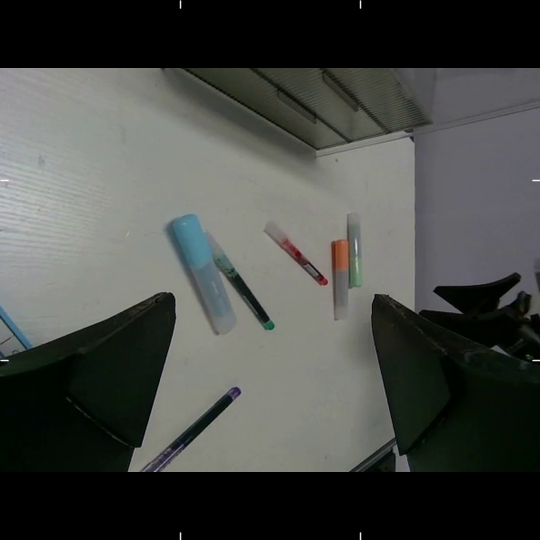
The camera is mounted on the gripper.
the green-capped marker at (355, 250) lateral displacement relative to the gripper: 0.12 m right
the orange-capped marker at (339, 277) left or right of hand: Right
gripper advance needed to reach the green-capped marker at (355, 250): 0.29 m
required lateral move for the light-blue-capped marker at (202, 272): Left
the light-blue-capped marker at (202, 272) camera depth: 0.32 m
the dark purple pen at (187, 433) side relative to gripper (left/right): Left
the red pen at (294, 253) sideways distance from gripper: 0.02 m right
